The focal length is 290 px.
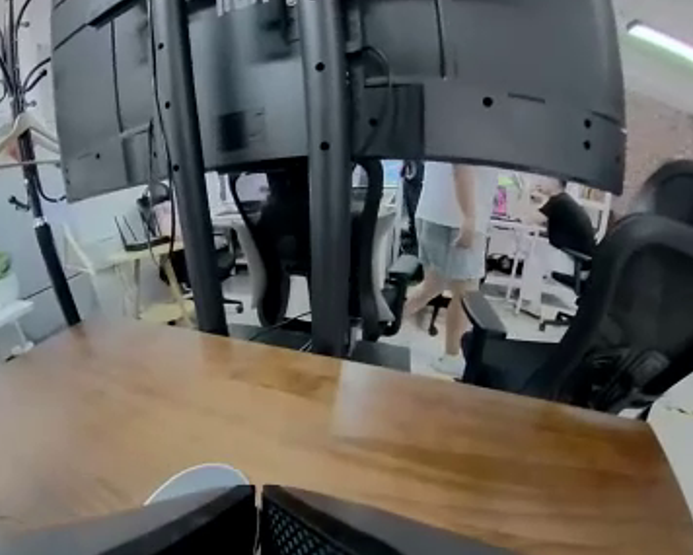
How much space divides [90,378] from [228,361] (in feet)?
0.685

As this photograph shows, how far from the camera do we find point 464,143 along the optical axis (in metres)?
0.399

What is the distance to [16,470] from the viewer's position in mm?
127

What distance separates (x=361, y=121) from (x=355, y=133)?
0.062 ft

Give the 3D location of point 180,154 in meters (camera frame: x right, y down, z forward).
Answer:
(-0.217, -0.182, 0.363)

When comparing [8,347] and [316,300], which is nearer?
[316,300]

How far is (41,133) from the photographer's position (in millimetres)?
530

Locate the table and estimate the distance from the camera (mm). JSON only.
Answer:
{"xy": [460, 448], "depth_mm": 248}

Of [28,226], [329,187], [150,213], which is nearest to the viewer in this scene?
[329,187]

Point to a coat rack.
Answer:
(12, 94)

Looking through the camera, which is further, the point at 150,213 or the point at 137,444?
the point at 150,213

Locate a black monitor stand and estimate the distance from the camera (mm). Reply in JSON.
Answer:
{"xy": [316, 94], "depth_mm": 324}

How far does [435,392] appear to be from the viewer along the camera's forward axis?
32.8cm

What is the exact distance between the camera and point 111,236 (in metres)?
1.518

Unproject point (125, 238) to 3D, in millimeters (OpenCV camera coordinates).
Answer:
(-1345, -317, 1530)

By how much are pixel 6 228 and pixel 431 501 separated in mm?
1558

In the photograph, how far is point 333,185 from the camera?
35.4 centimetres

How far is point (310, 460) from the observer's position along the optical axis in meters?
0.219

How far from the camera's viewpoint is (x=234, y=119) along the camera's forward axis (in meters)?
0.433

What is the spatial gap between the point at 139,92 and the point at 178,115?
25.6cm
